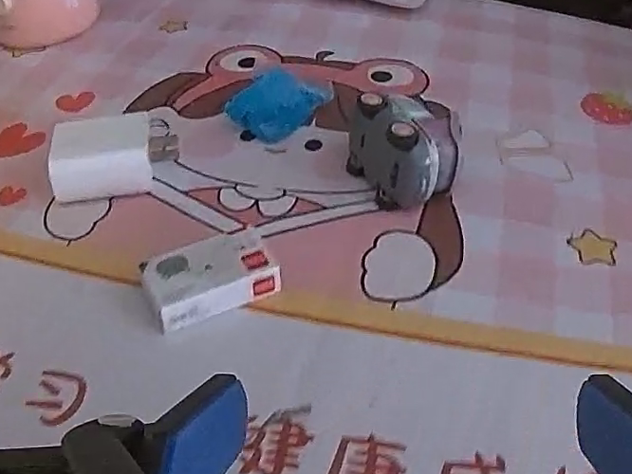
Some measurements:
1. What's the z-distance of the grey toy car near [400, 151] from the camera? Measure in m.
The grey toy car near [400, 151] is at a depth of 0.322 meters.
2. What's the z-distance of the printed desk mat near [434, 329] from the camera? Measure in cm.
Seen from the camera, the printed desk mat near [434, 329] lies at a depth of 29.0 centimeters.
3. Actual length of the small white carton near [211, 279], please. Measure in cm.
At full length, the small white carton near [211, 279] measures close to 5.3 centimeters.
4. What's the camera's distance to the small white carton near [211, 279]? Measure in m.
The range from the camera to the small white carton near [211, 279] is 0.278 meters.
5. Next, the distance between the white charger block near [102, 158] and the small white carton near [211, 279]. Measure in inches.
The real-world distance between the white charger block near [102, 158] and the small white carton near [211, 279] is approximately 3.7 inches.
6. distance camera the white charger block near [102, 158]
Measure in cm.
In camera coordinates, the white charger block near [102, 158] has a depth of 31.7 centimeters.
